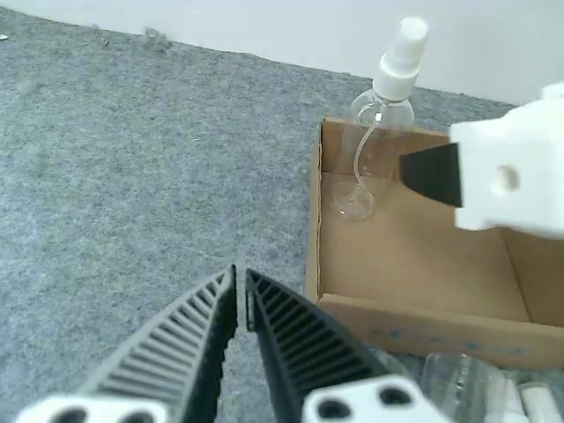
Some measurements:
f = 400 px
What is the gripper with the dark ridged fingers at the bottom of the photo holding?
Nothing

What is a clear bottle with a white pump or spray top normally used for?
It is used to hold a liquid and dispense it when the top is pressed.

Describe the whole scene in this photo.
An open brown cardboard box sits on a grey, felt-like surface, with a clear, white-topped bottle standing in its corner. Dark ridged gripper fingers reach in from the bottom, and a white device with a black tip comes in from the right. More clear bottles lie near the bottom edge, and a pale wall runs along the back.

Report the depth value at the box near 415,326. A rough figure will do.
approx. 21 centimetres

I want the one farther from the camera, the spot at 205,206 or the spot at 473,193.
the spot at 205,206

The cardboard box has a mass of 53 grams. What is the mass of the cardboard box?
53 grams

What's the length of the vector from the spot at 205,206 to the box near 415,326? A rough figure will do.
approx. 17 centimetres

